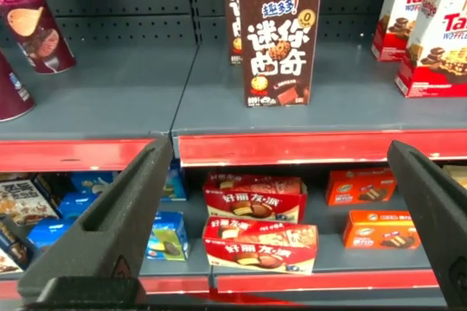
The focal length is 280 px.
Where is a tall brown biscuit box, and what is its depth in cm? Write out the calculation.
Pixel: (278, 22)
Edge pixels: (242, 53), (314, 53)
Apparent size = 314 − 242 = 72 px
True size ≈ 9.0 cm
Distance = focal length × true size / apparent size = 280 × 9.0 / 72 = 35.0 cm
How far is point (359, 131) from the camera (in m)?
0.381
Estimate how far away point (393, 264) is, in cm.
66.9
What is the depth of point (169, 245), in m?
0.629
